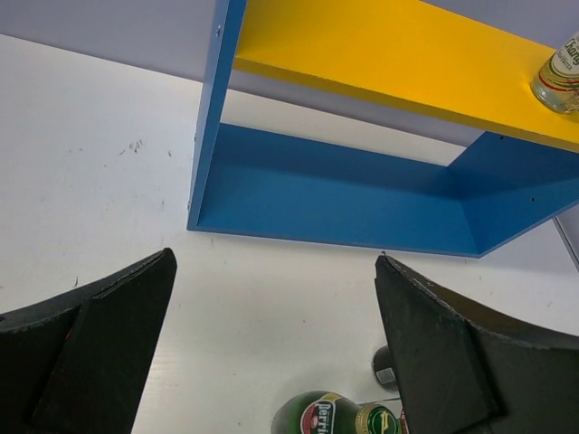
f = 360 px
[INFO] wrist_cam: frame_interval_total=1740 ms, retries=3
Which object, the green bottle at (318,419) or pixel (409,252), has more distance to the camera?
Pixel (409,252)

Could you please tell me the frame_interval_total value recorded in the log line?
1740 ms

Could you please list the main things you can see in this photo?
A blue and yellow shelf, a green bottle, a clear container with a label, a small dark object, a white table and dark gripper fingers

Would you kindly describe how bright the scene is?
Bright and evenly lit

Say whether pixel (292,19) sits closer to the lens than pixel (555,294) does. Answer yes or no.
Yes

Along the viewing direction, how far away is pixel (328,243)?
Approx. 53.9 cm

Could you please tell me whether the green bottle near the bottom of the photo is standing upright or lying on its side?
The green bottle is lying on its side.

